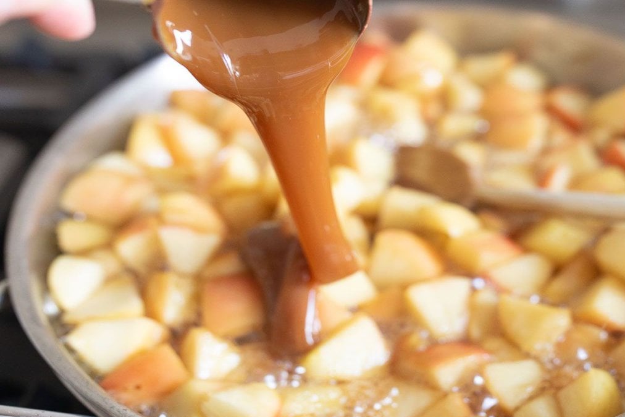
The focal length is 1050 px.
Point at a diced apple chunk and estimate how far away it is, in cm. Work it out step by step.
Position in the image: (113, 341)
Edge pixels: (71, 348), (167, 331)
Apparent size = √((167 - 71)² + (348 - 331)²) = 97 px
Physical size ≈ 3.3 cm
Distance = focal length · physical size / apparent size = 1050 · 3.3 / 97 = 35.7 cm
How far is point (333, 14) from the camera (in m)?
0.31
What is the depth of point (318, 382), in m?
0.35
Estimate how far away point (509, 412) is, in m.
0.34
